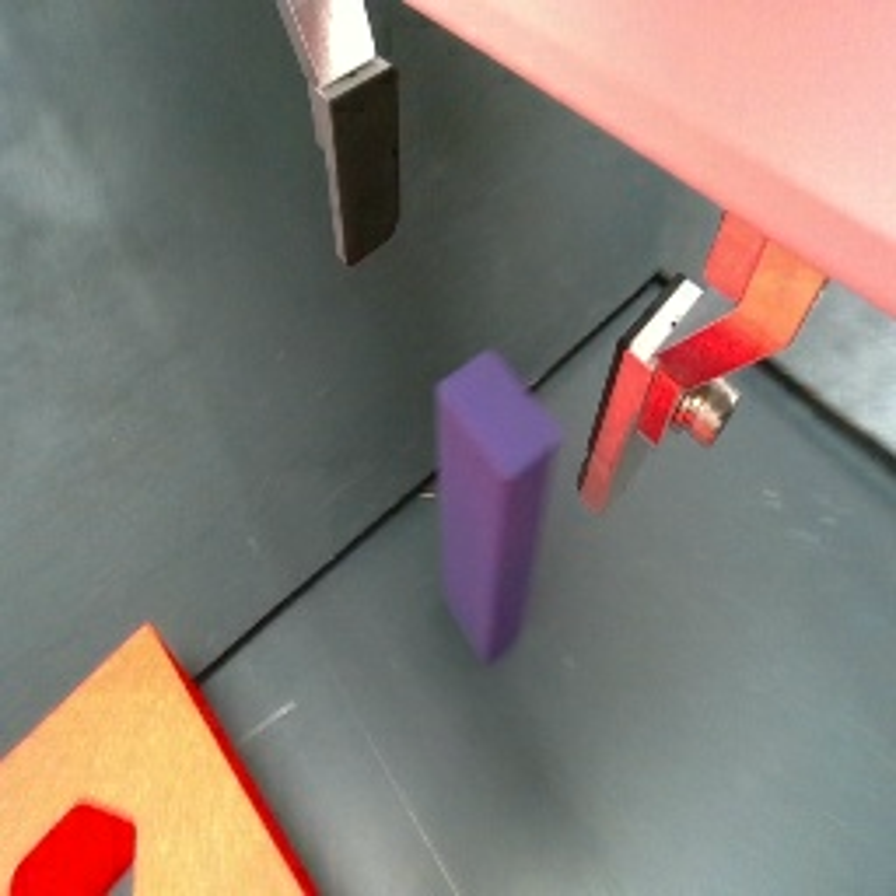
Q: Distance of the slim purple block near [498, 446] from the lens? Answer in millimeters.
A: 150 millimeters from the camera.
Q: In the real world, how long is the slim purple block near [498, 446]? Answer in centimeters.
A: Somewhere around 9.9 centimeters.
